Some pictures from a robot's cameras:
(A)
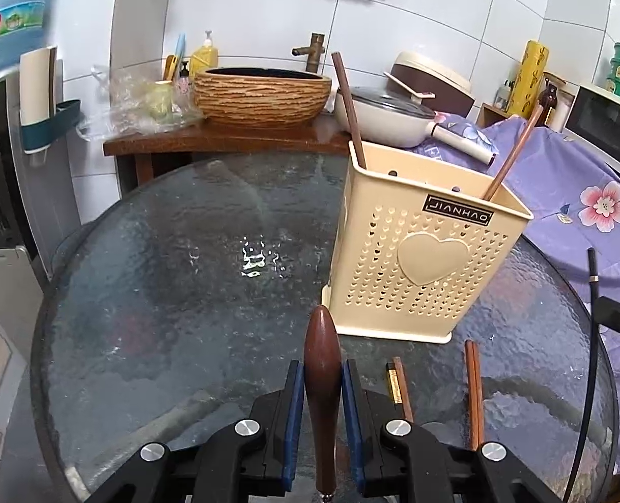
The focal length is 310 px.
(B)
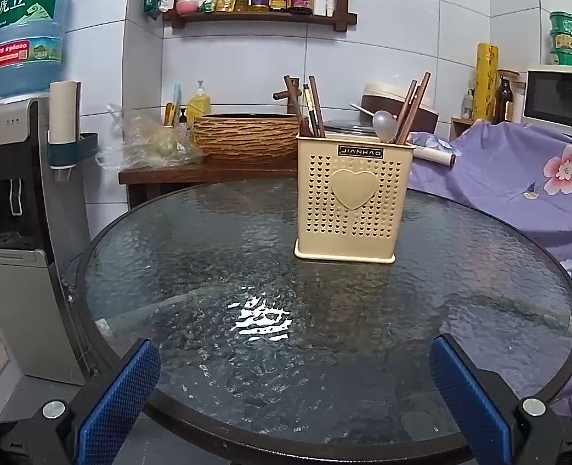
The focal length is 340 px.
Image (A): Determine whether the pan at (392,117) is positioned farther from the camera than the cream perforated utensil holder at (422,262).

yes

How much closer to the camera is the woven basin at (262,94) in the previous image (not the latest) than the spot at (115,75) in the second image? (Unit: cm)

19.8 cm

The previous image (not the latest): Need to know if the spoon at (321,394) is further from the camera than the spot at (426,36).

no

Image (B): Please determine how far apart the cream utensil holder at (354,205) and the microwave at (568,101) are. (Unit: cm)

about 98.8 cm

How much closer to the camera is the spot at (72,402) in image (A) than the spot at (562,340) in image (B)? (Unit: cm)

8.9 cm

